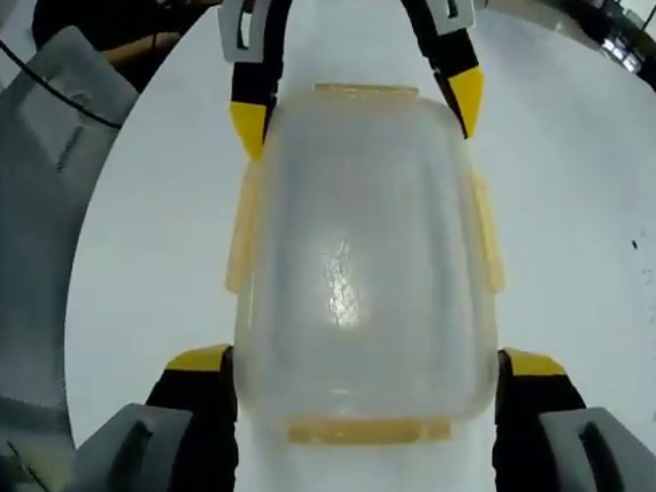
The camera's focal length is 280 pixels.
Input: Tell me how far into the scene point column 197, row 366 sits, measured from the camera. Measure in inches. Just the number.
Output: 3.4
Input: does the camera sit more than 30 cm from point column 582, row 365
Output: no
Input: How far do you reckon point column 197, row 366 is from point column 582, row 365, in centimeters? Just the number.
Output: 25.7
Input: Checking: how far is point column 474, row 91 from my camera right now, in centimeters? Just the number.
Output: 12.1
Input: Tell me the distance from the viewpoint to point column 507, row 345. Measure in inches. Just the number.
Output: 6.2
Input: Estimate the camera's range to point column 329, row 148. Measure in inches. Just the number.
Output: 7.3
